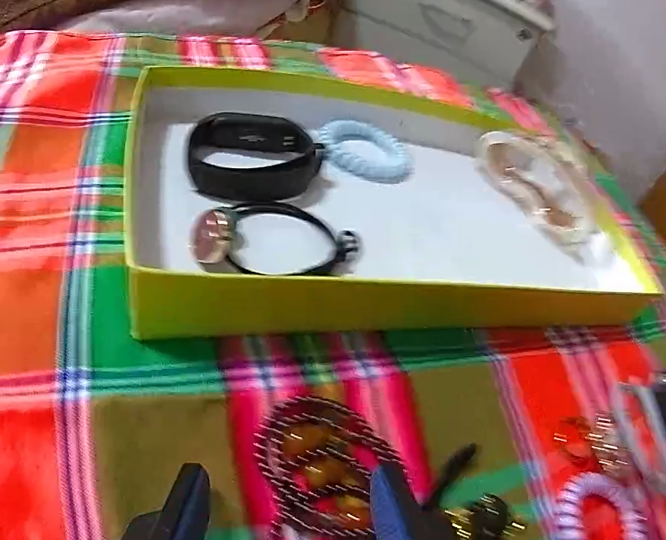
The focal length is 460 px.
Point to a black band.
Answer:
(254,155)

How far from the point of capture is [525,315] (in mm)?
194

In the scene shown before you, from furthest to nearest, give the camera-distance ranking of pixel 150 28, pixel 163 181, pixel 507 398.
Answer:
pixel 150 28
pixel 163 181
pixel 507 398

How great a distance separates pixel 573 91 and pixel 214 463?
1359 mm

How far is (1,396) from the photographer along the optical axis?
0.11m

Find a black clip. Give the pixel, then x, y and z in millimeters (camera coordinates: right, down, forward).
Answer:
(483, 516), at (50, 76, 127)

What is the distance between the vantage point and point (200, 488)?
9.6 cm

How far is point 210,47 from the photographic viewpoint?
12.30 inches

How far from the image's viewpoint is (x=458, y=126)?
11.43 inches

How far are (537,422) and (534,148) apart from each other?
0.17m

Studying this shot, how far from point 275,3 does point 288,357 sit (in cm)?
67.1

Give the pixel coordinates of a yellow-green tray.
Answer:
(370,309)

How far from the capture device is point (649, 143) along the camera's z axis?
3.793ft

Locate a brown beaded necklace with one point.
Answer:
[322,486]

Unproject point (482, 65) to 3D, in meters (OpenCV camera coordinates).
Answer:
(0.305, -0.422, 0.841)

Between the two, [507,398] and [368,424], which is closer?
[368,424]

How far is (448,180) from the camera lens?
0.886 feet

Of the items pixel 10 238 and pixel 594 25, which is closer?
pixel 10 238

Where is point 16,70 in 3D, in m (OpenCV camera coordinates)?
(-0.200, -0.145, 0.234)

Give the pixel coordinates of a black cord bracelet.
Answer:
(276, 242)

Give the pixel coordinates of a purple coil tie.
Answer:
(600, 535)

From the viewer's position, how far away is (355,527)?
0.399 feet

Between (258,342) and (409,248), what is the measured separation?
91mm
